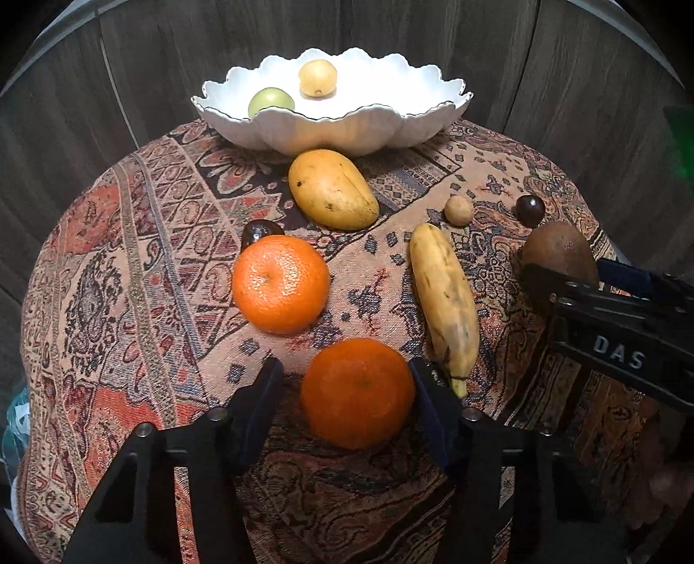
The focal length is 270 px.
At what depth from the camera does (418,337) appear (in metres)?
0.136

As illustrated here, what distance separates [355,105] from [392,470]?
0.363 m

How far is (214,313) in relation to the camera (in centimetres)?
14.0

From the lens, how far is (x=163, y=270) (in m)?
0.154

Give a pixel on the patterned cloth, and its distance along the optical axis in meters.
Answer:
(129, 260), 0.158 meters

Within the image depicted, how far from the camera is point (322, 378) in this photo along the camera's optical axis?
0.094m

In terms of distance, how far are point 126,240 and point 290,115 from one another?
0.552ft

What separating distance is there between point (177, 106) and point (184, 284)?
1.252 feet

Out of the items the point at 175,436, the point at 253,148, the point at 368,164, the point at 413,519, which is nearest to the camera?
the point at 175,436

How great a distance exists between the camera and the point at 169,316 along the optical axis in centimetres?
13.7

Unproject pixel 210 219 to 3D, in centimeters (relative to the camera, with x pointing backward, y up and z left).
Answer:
(-17.8, 5.7, 10.1)

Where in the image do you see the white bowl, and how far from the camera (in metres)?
[433, 113], 0.152 metres

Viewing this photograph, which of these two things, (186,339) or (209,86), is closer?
(186,339)

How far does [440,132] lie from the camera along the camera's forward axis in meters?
0.253

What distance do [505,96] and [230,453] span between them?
1.563 ft

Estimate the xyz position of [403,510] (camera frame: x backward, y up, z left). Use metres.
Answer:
(-0.090, -0.098, -0.027)

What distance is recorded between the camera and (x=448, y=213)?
0.171 metres

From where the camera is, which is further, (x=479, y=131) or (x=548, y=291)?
(x=479, y=131)

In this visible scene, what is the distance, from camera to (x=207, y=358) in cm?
12.6
